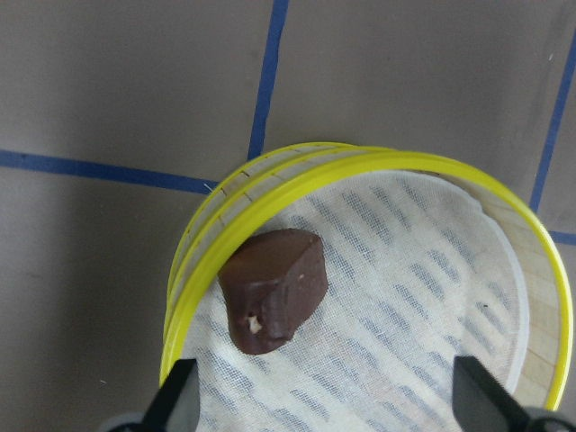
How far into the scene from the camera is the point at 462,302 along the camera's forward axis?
24.9 cm

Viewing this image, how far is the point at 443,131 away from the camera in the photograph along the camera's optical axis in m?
0.323

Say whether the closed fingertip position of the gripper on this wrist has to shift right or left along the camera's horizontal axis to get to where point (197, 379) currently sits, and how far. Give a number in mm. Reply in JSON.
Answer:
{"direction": "left", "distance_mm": 45}

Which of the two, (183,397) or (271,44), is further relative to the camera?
(271,44)

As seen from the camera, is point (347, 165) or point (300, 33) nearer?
point (347, 165)

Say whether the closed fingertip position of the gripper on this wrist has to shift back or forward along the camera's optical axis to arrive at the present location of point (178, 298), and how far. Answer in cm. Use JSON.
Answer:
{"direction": "forward", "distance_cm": 2.6}

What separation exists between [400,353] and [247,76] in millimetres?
201

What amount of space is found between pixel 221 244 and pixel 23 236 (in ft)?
0.553

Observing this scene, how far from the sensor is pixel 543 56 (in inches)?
13.01

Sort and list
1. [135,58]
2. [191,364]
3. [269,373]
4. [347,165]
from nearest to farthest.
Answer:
[191,364], [347,165], [269,373], [135,58]

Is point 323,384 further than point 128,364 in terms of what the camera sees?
No

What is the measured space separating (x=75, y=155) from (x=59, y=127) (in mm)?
19

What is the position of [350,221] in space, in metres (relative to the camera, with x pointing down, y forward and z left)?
(0.004, 0.223, -0.031)

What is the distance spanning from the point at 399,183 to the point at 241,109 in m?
0.122

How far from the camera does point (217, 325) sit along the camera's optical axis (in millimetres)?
215

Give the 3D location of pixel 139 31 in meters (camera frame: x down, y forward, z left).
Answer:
(-0.114, 0.259, 0.095)

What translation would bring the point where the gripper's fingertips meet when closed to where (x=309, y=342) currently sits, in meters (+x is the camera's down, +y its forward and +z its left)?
(0.012, 0.071, 0.002)

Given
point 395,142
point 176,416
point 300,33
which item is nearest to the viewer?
point 176,416

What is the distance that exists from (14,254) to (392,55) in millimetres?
290

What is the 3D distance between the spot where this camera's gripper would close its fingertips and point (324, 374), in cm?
8.5

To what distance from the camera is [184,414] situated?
128 mm

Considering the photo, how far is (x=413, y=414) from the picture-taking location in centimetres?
25.9

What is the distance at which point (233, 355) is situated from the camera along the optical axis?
0.728 ft

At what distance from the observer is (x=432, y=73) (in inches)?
12.24

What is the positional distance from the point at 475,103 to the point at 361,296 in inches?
7.54

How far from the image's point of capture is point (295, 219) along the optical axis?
214 mm

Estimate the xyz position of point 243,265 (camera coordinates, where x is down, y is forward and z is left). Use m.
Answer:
(0.020, 0.166, 0.019)
